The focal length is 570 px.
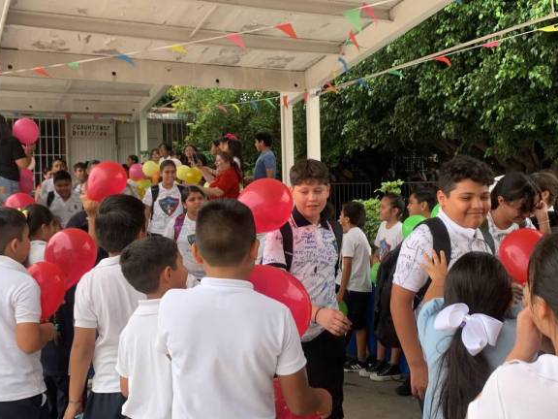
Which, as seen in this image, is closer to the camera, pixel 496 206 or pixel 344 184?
pixel 496 206

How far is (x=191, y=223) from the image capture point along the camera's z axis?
14.6ft

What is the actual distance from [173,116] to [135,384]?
12.0 m

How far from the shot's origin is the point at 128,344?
193 cm

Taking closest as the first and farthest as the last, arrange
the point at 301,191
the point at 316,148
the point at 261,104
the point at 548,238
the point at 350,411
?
the point at 548,238
the point at 301,191
the point at 350,411
the point at 316,148
the point at 261,104

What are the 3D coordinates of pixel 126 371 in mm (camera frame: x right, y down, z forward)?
(-520, 554, 1955)

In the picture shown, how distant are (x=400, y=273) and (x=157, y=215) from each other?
11.4 ft

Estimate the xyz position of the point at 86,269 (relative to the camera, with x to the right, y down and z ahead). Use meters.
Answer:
(-0.97, 0.30, 2.89)

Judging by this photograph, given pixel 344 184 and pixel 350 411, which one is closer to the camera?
pixel 350 411

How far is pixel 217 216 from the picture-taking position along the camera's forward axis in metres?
1.65

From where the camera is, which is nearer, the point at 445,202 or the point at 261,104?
the point at 445,202

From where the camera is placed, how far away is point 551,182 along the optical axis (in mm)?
3670

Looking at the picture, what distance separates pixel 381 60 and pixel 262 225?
882cm

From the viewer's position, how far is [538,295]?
1.14m

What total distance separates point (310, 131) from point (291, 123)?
1.06ft

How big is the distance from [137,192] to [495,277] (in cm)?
553

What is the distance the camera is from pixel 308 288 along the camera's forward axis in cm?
256

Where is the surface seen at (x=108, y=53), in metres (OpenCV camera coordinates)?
(-1.60, -1.46, 5.38)

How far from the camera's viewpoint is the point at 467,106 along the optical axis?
9.18 metres

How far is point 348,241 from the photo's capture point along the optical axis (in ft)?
15.3

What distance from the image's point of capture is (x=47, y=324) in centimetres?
240

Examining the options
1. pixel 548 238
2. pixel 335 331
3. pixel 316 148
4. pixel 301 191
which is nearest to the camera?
pixel 548 238

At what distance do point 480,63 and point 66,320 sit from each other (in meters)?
7.68
